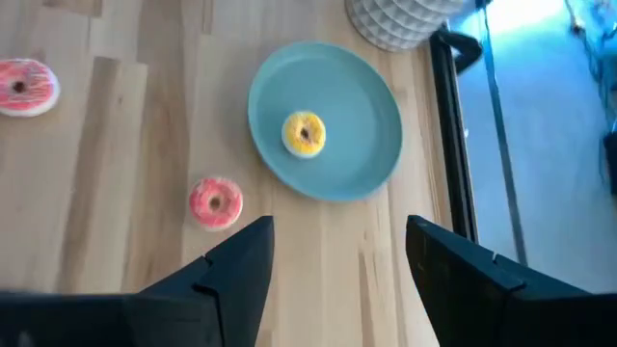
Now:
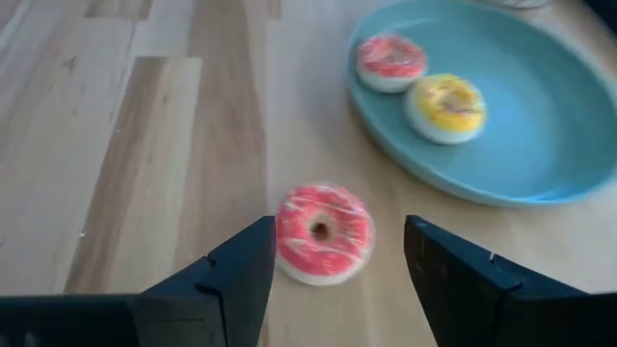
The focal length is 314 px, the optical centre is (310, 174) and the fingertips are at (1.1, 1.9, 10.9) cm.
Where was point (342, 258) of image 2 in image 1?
[224, 219]
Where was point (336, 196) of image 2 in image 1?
[226, 186]
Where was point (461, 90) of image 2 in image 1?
[314, 125]
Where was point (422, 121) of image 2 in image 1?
[287, 144]
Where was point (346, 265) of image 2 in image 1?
[225, 222]
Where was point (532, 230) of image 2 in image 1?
[333, 214]
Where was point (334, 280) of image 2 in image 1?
[218, 229]
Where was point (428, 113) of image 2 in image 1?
[291, 139]
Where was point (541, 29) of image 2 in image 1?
[382, 80]
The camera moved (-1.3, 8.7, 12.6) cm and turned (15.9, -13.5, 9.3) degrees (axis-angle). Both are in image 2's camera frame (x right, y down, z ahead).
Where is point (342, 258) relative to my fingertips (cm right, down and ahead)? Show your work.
In image 1: (224, 219)
Lens distortion: small
Corrected for the turn = (224, 219) rotated by (-15.9, 13.5, -9.3) degrees = (312, 319)
Shift in y = 319 - 258 = 61 px
Pixels from centre = 319 - 174 = 145 px
Depth = (focal length * move down - pixels from centre * move ahead) / shift = (314 * 8.7 - 145 * 12.6) / 61 = (2731.8 - 1827) / 61 = 904.8 / 61 = 14.8 cm
Right of the camera = (x - centre x) * depth / focal length = (342 - 310) * 14.8 / 314 = 1.5 cm
Down from the camera = (y - centre y) * depth / focal length = (258 - 174) * 14.8 / 314 = 4.0 cm
Offset = (right, down, depth) - fingertips = (1.5, 4.0, 14.8) - (1.1, 1.9, 10.9) = (0.4, 2.1, 3.9) cm
Between the fingers? no
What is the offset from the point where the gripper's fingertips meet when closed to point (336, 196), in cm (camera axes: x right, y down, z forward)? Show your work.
In image 1: (226, 186)
Lens distortion: small
Corrected for the turn = (226, 186) rotated by (-15.9, 13.5, -9.3) degrees = (310, 283)
Shift in y = 283 - 196 = 87 px
Pixels from centre = 283 - 174 = 109 px
Depth = (focal length * move down - pixels from centre * move ahead) / shift = (314 * 8.7 - 109 * 12.6) / 87 = (2731.8 - 1373.4) / 87 = 1358.4 / 87 = 15.6 cm
Right of the camera = (x - centre x) * depth / focal length = (336 - 310) * 15.6 / 314 = 1.3 cm
Down from the camera = (y - centre y) * depth / focal length = (196 - 174) * 15.6 / 314 = 1.1 cm
Offset = (right, down, depth) - fingertips = (1.3, 1.1, 15.6) - (1.1, 1.9, 10.9) = (0.2, -0.8, 4.7) cm
Between the fingers? no
